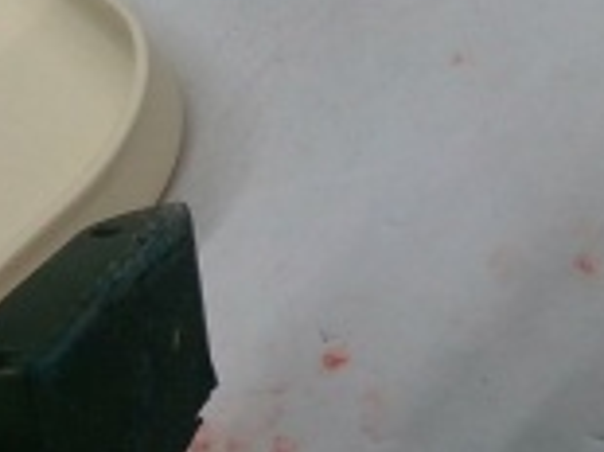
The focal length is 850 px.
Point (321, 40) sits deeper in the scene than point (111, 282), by 9.6 cm.
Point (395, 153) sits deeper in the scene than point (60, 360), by 8.7 cm.
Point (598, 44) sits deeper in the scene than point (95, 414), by 7.5 cm.
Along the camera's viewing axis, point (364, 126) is 16.9 cm out.
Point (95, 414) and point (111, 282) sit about 1.4 cm from each other.
